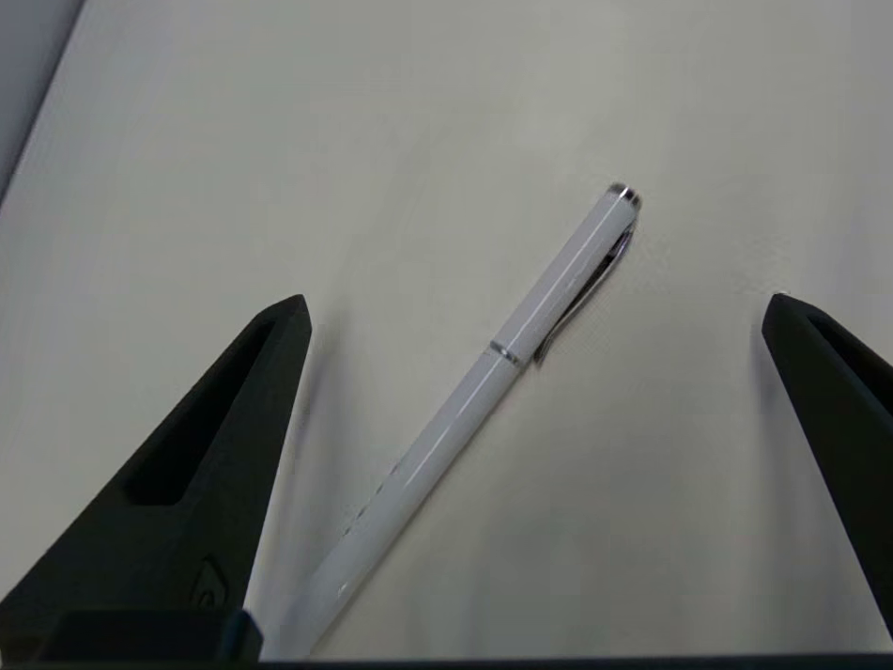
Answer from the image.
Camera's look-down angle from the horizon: 75 degrees
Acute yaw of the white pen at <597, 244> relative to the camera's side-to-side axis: 52 degrees
